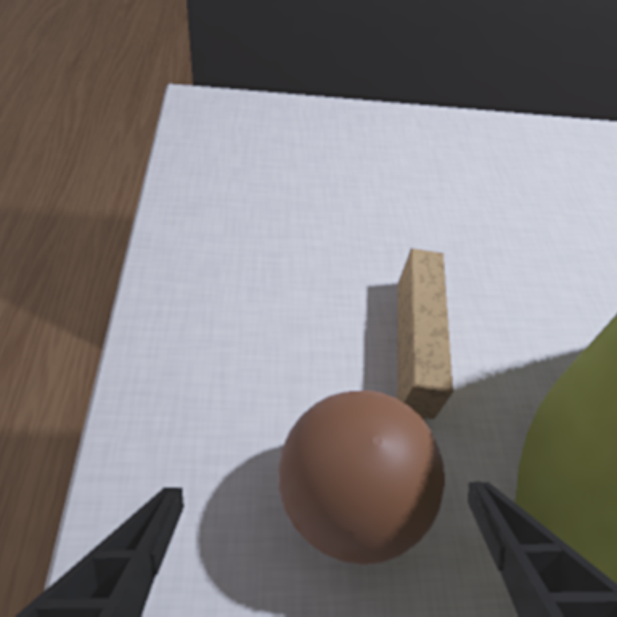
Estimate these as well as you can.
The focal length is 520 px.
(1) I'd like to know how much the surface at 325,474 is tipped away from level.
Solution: 38°
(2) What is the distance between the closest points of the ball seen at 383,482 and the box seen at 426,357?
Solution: 0.015 meters
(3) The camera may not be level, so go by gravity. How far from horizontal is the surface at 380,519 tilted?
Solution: 48°
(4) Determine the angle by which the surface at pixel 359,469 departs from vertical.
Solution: 68°
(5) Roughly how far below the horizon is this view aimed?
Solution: 53°
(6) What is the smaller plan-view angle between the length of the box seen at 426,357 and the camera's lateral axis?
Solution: 84°
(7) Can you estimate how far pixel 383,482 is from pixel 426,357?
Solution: 0.073 meters
